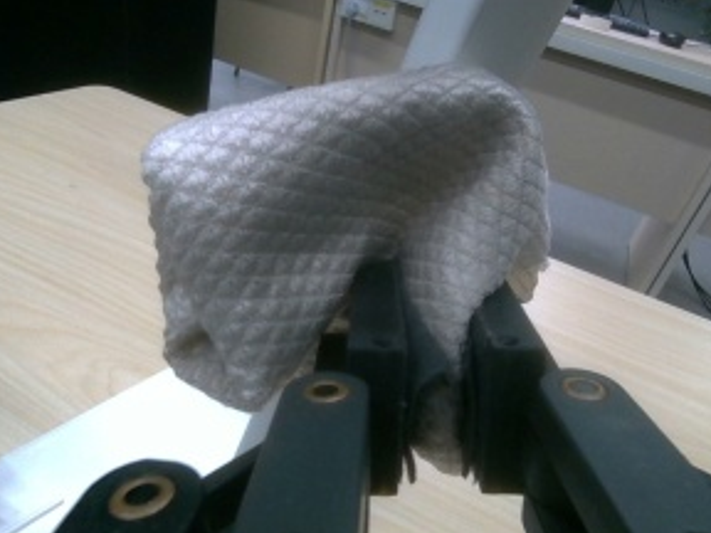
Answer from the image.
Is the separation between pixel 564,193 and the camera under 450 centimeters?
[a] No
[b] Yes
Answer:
[b]
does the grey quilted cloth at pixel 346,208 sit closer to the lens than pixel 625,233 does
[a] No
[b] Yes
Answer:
[b]
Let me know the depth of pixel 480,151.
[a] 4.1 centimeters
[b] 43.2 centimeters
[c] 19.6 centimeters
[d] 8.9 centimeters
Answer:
[d]
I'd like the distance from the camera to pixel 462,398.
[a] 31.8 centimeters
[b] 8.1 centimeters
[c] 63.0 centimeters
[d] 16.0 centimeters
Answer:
[b]
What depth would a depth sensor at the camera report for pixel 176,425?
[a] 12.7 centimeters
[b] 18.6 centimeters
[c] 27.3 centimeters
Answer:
[c]
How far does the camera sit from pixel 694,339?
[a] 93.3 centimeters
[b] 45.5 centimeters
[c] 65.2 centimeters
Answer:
[b]
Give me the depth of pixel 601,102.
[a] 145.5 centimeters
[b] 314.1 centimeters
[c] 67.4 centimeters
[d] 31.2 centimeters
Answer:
[a]
